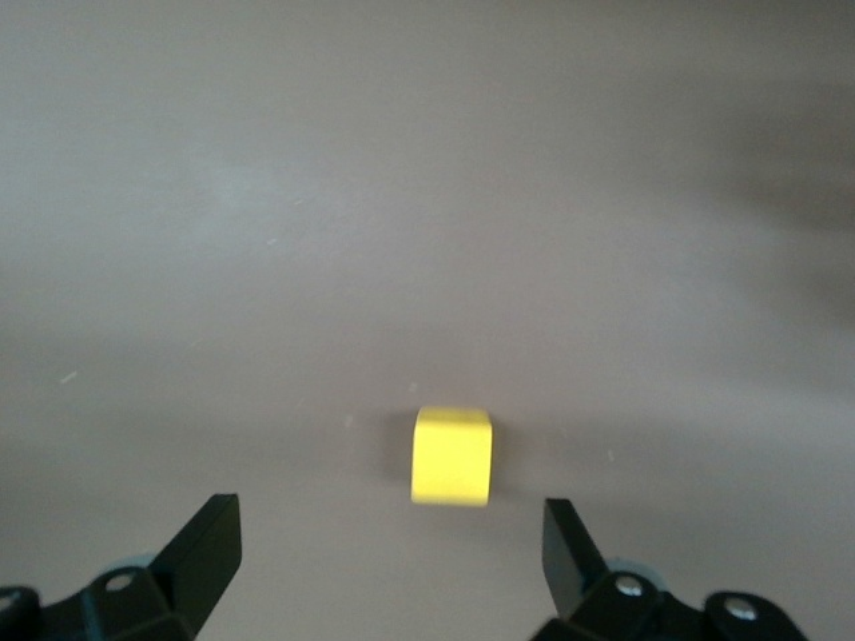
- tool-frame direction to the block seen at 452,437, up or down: down
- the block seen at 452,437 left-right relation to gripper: right
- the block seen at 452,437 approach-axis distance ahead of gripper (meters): 0.162
